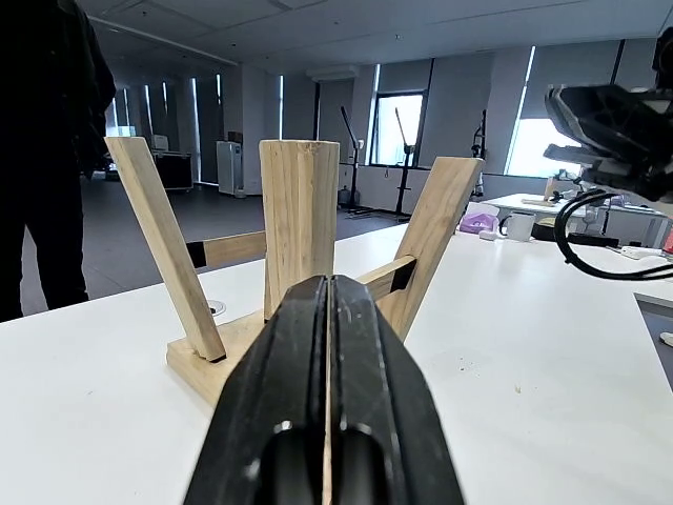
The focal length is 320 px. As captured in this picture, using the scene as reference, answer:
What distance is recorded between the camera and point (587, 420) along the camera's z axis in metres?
0.317

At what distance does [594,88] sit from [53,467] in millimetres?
452

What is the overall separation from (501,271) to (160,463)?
0.766 metres

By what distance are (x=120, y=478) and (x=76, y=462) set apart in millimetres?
40

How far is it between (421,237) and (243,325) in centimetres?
25.2

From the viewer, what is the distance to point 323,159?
0.502 feet

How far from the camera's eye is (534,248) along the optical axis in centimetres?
103.8

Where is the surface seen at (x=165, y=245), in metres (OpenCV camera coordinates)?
(-0.137, -0.019, 0.257)

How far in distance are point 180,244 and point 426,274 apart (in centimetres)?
20.0

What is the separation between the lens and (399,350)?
0.219ft

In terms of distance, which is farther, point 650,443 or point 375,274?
point 650,443

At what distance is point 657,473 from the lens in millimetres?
259

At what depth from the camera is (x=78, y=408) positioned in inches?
11.17

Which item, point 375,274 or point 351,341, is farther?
point 375,274

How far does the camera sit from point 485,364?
0.399 metres

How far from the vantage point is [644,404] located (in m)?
0.344

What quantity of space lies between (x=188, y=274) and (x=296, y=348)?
245 mm

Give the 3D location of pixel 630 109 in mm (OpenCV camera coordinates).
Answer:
(183, -98, 196)

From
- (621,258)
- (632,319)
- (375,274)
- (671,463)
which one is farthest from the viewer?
(621,258)

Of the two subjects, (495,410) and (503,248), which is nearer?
(495,410)

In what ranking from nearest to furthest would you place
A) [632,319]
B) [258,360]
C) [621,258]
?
[258,360] < [632,319] < [621,258]

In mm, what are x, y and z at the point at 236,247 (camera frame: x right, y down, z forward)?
(-97, -20, 310)

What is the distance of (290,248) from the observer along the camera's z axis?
16.5 cm
